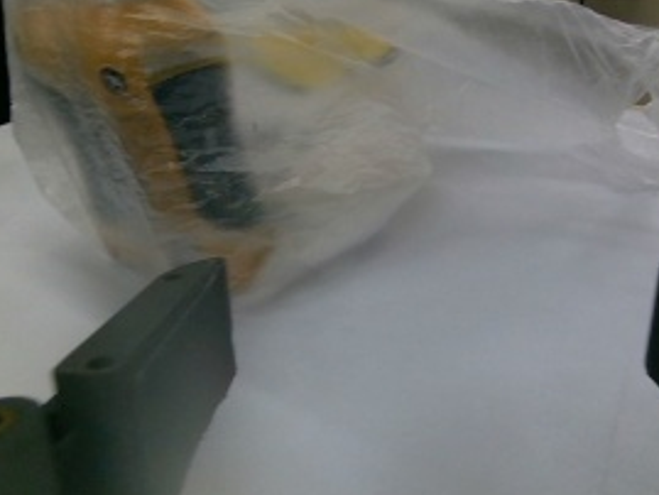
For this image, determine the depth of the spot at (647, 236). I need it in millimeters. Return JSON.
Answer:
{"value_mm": 264}
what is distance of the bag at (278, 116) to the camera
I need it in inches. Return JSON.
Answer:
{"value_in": 10.1}
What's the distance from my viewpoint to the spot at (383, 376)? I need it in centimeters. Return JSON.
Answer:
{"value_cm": 21.8}
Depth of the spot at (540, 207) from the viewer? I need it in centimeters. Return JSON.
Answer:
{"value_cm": 30.5}
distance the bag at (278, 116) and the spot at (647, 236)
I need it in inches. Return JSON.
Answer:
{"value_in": 7.9}
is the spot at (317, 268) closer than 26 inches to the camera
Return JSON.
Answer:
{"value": true}
